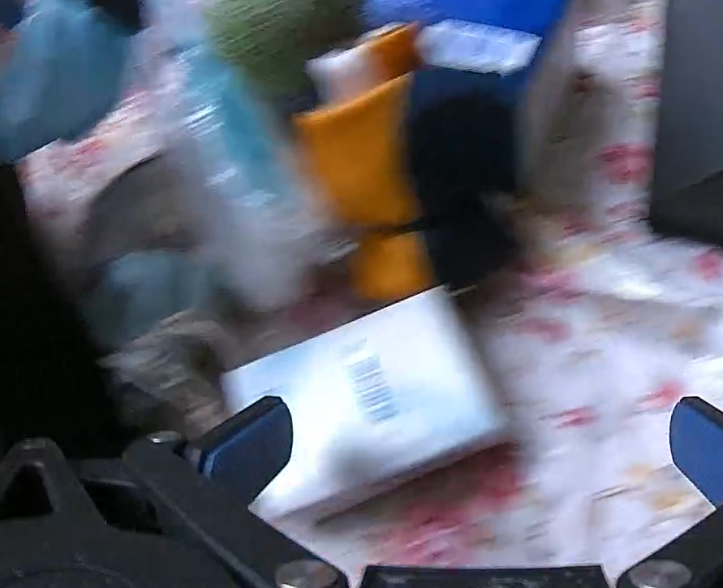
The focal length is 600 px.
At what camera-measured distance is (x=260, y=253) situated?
19.9 cm

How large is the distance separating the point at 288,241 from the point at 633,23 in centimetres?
23.0

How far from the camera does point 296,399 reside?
18.6 centimetres

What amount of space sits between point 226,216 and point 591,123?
0.16 meters

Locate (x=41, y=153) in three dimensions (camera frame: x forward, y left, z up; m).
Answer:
(0.310, 0.189, 0.075)

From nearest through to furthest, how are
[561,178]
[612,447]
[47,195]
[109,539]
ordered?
[109,539], [612,447], [561,178], [47,195]

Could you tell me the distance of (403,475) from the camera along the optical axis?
0.563ft

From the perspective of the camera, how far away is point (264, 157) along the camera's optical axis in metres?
0.19

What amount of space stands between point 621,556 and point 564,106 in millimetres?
190

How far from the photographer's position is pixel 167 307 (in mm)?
201

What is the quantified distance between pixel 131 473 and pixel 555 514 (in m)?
0.14

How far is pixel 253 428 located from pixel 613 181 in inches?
7.32

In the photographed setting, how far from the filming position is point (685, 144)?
0.652 feet

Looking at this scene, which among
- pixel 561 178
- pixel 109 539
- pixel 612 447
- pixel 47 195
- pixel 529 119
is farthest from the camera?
pixel 47 195

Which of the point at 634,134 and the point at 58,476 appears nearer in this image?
the point at 58,476

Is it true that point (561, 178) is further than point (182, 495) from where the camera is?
Yes

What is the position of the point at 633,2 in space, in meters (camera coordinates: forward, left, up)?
(0.292, -0.149, 0.168)

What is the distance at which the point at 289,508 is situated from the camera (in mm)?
173

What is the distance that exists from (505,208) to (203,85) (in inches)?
4.64

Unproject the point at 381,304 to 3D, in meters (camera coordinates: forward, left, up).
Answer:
(0.224, -0.007, -0.004)

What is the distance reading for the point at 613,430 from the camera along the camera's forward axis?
18.3 cm

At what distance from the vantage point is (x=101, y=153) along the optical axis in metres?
0.31

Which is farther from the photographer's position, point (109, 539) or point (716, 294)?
point (716, 294)
